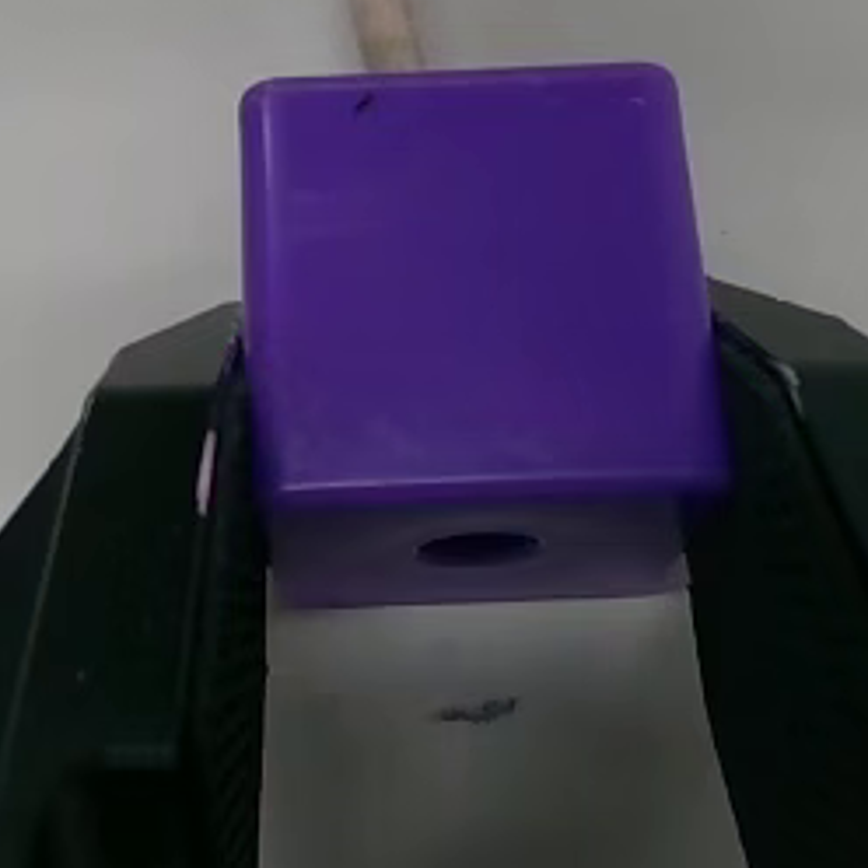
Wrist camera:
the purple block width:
27 millimetres
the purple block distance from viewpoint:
81 millimetres
